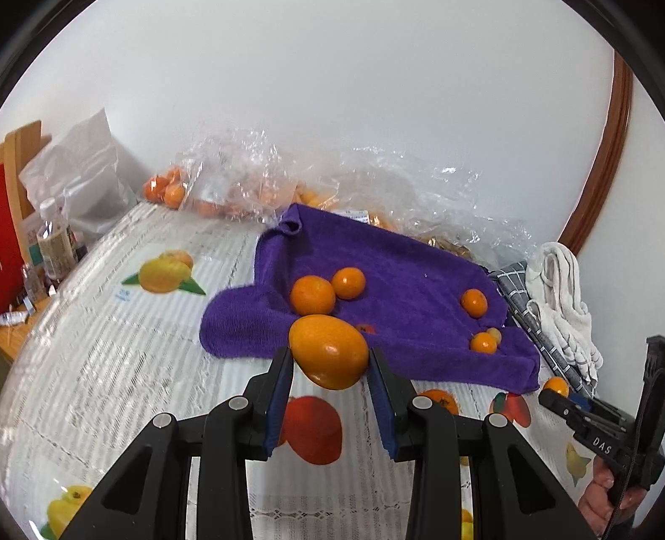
Need to know if the spot at (355, 413) is further from the camera than the egg-shaped orange fruit at (328, 352).
(A) No (B) Yes
(B)
From this vantage point, how far off is the purple towel at (400, 265)?
(A) 0.362 m (B) 0.102 m (C) 0.156 m (D) 0.238 m
(A)
Tell me which of the spot at (516, 107) and the spot at (520, 347) is more distant from the lens.
(A) the spot at (516, 107) (B) the spot at (520, 347)
(A)
depth from camera for the spot at (352, 218)
(A) 0.710 m (B) 0.354 m
(B)
